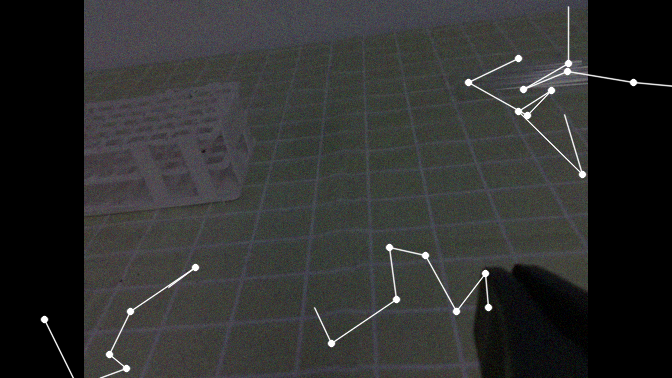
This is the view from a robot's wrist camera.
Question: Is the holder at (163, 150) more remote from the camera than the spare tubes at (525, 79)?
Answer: No.

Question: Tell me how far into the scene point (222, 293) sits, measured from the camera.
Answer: 340 mm.

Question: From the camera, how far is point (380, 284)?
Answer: 323 mm.

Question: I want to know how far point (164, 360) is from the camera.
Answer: 301 mm.

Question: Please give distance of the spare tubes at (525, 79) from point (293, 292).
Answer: 375 mm.

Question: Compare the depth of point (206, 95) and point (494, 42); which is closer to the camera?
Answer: Point (206, 95).

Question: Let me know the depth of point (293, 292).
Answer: 330 mm.

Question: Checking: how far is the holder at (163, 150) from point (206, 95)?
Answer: 85 mm.

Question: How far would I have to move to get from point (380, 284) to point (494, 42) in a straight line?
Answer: 447 mm.

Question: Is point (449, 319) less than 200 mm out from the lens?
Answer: No.

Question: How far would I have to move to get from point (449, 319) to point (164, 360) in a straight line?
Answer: 178 mm.

